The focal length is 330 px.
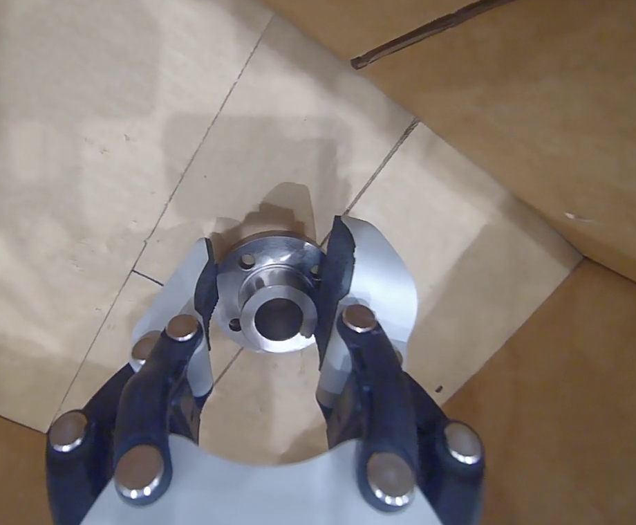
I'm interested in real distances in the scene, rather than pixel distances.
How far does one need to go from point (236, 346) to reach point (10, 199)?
0.361 feet

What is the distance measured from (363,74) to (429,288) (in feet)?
0.319

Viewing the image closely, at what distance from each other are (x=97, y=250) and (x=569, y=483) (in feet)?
0.663

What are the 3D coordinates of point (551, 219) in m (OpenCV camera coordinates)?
(0.095, -0.018, 0.145)

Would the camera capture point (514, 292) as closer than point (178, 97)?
No

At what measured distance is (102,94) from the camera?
98 millimetres

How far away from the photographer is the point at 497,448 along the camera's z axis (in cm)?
16.0

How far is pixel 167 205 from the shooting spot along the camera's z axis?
0.388 ft

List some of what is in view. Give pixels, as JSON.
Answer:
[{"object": "small round metal flange", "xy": [273, 281]}]

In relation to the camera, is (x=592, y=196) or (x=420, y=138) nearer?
(x=592, y=196)

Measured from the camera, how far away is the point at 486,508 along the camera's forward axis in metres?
0.151

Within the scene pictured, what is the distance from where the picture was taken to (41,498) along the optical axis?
13.3 cm

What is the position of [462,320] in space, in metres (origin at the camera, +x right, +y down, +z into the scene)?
(0.070, 0.029, 0.174)

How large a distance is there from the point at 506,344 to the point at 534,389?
2.6 cm

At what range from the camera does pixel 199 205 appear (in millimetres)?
122

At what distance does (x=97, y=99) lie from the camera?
0.099 m

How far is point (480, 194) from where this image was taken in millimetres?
145
